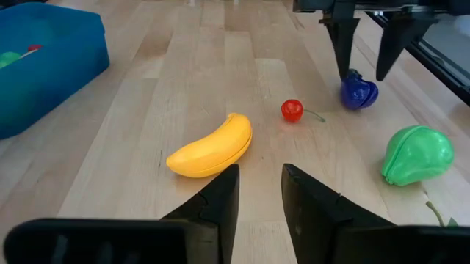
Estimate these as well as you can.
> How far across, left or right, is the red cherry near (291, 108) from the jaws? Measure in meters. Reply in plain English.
Just about 0.050 meters right.
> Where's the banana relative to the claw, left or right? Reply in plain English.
I'd say left.
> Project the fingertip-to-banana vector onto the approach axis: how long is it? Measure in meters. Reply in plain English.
The banana: 0.092 meters.
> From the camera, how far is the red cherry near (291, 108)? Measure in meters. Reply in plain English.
Depth: 0.268 meters.
